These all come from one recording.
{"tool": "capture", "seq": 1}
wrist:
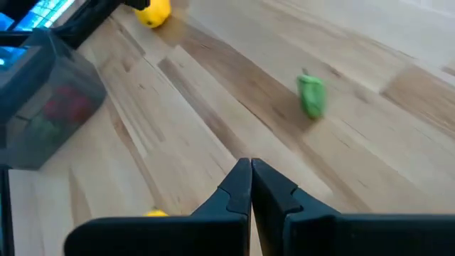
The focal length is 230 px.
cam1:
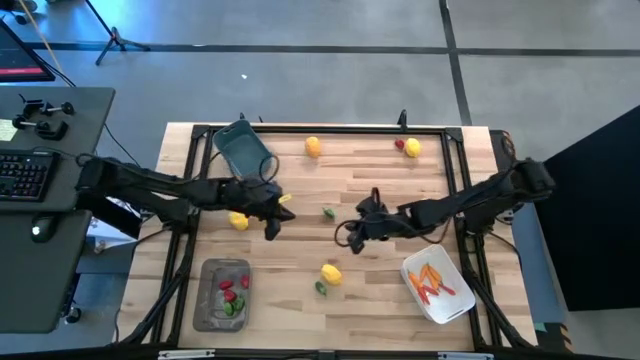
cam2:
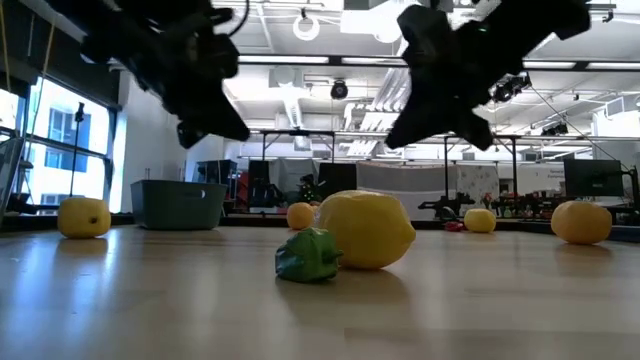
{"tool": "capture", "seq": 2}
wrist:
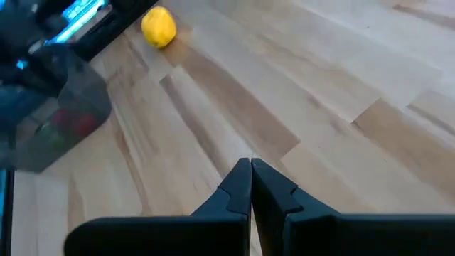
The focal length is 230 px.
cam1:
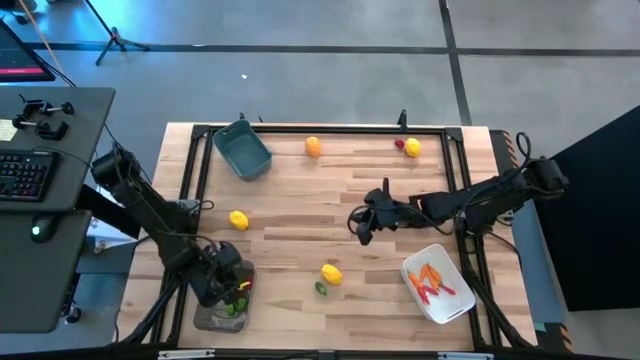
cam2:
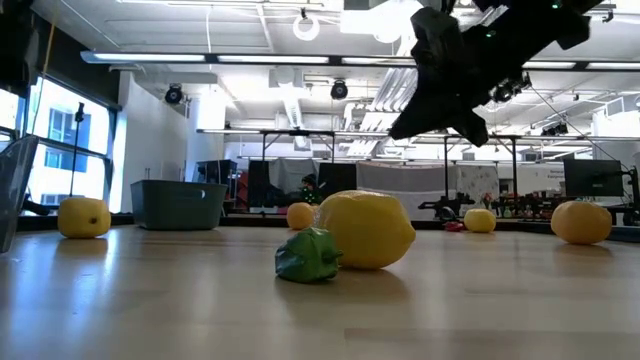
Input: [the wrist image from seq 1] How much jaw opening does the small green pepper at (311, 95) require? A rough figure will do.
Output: Maybe 22 millimeters.
